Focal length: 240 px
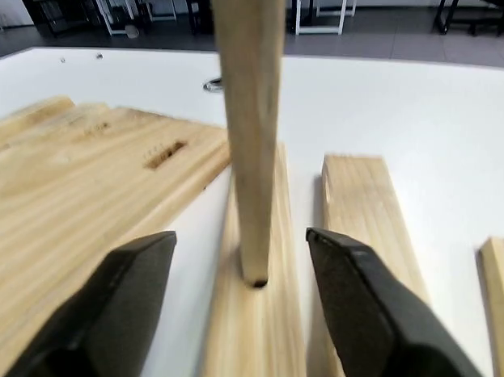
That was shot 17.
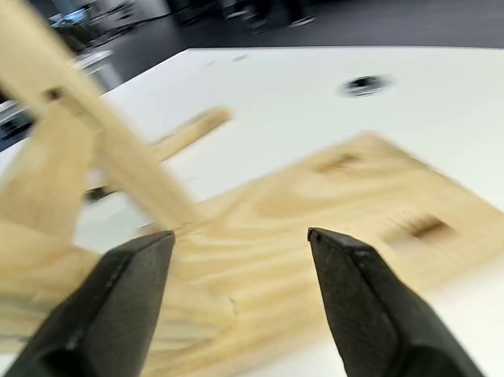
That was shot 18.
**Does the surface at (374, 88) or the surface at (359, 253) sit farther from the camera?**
the surface at (374, 88)

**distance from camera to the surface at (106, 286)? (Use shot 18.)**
about 5.7 cm

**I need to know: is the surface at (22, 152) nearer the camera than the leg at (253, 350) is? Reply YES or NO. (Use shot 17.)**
NO

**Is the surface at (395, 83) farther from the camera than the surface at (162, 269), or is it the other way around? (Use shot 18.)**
the surface at (395, 83)

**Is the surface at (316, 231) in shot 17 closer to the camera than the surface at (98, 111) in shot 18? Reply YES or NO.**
YES

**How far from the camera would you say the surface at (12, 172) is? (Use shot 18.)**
about 9.8 cm

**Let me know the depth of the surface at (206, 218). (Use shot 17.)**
about 16.0 cm

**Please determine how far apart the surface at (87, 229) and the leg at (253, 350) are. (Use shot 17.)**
about 12.0 cm

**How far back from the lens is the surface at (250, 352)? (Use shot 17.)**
about 8.8 cm

